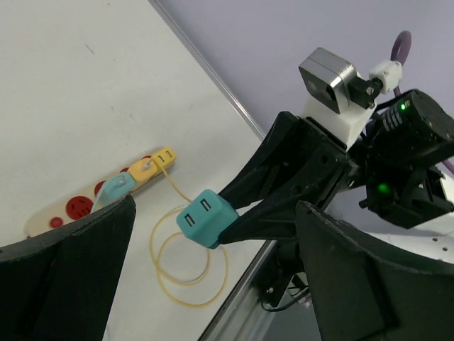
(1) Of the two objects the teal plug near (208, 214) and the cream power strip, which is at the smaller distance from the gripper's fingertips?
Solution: teal plug
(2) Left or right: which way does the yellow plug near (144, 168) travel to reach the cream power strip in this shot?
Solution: left
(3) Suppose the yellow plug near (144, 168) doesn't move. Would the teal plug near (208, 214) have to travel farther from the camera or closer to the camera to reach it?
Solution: farther
